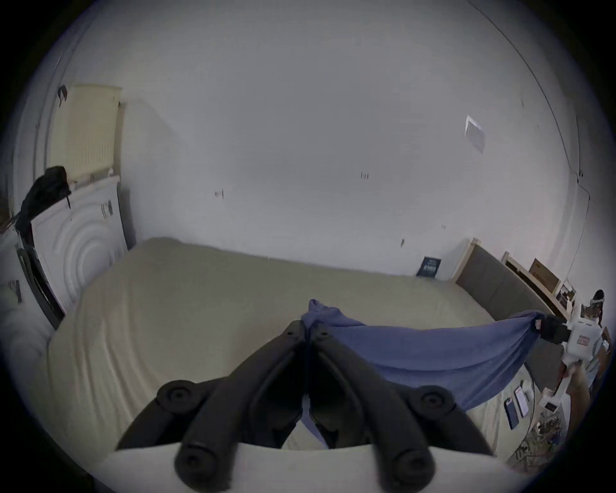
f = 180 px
What's the distance between the spot at (x=394, y=287) and the spot at (x=378, y=123) in centimetres? A rough figure will do.
=> About 79 centimetres
Give the depth of the spot at (x=378, y=123) relative to the camera. Answer in centimetres. A rough figure will do.
=> About 64 centimetres
I want to know how far the spot at (x=257, y=287) is from the spot at (x=354, y=287). Answer in centimetres. A rough figure will do.
=> About 42 centimetres
what depth is the spot at (x=354, y=287) at
Answer in centimetres. A rough figure will do.
=> About 79 centimetres
I'm trying to figure out if the spot at (x=235, y=216) or the spot at (x=313, y=123) is closer to the camera. Which?
=> The spot at (x=313, y=123)
